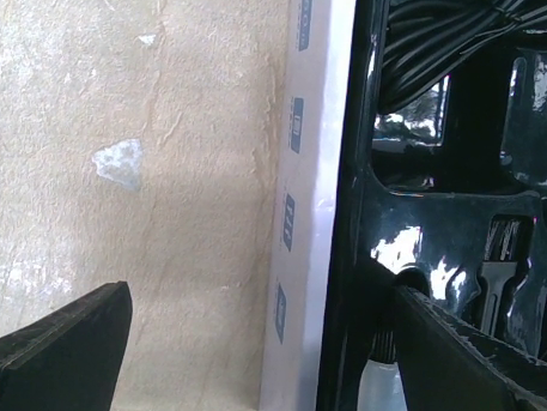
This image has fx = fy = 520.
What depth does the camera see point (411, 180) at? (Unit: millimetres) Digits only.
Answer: 149
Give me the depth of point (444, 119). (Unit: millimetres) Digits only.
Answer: 158
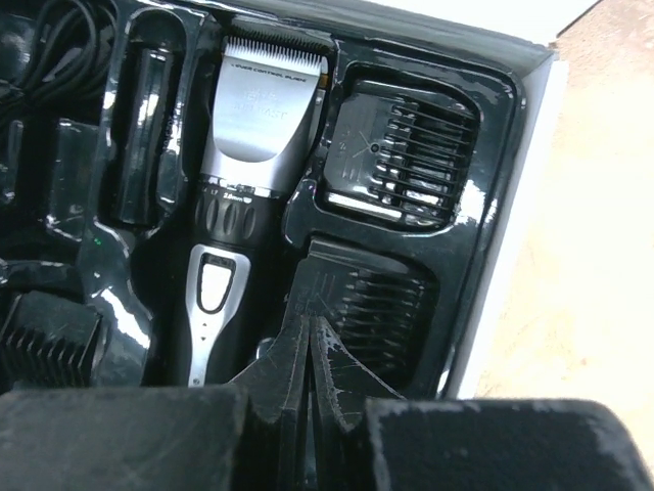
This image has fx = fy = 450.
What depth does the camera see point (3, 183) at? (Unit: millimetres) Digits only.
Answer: 194
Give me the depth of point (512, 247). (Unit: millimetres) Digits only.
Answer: 156
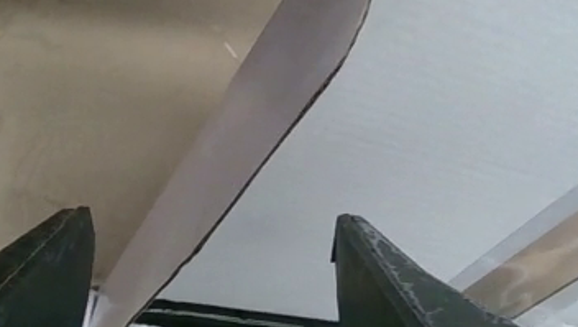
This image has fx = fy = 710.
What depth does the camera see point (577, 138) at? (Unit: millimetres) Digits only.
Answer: 225
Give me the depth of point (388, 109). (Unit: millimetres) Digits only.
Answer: 202
